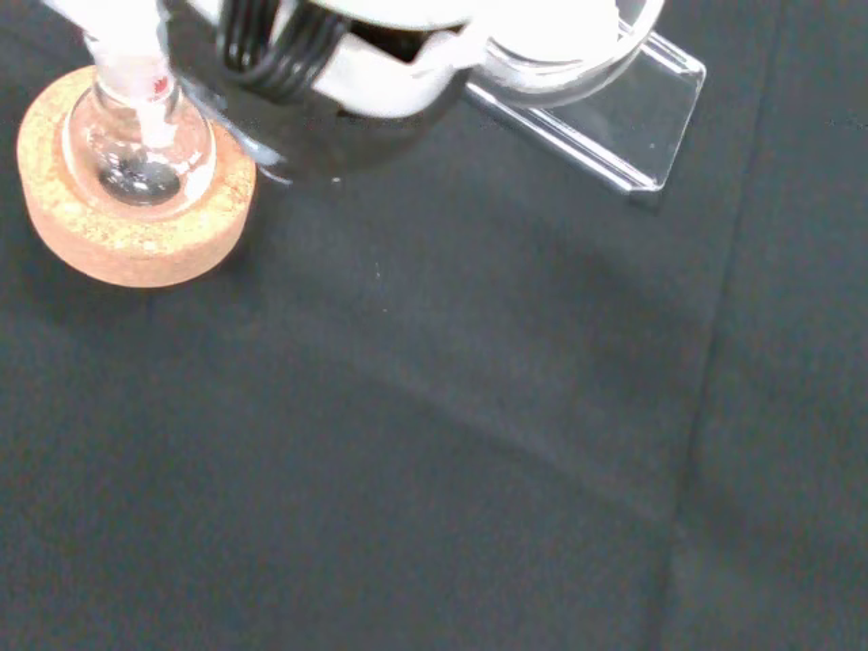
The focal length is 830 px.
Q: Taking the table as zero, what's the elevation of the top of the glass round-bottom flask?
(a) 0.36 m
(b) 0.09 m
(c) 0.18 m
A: (b) 0.09 m
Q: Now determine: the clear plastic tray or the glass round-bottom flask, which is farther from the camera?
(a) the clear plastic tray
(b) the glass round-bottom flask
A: (a) the clear plastic tray
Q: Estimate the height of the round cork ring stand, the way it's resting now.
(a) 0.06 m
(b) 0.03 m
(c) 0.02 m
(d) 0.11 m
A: (b) 0.03 m
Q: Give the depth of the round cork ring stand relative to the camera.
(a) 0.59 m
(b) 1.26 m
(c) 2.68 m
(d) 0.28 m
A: (d) 0.28 m
